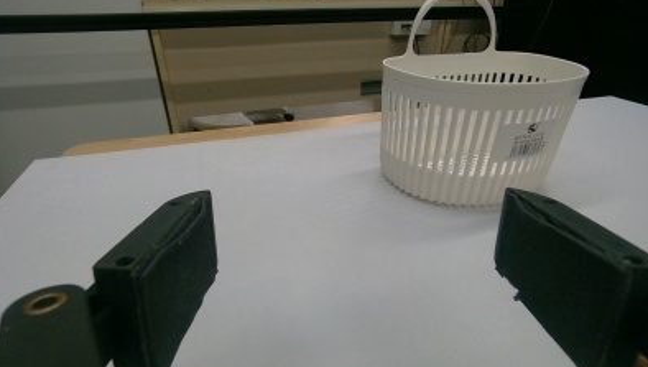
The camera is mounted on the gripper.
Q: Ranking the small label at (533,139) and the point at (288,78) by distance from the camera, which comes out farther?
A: It would be the point at (288,78).
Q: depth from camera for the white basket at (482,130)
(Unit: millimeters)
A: I'd estimate 252 millimeters.
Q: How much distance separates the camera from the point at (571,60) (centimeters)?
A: Looks like 135.4 centimeters.
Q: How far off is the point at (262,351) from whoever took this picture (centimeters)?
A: It's 17.5 centimeters away.
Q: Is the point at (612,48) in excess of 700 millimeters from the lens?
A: Yes.
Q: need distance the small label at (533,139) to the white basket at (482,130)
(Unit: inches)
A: Just about 1.7 inches.
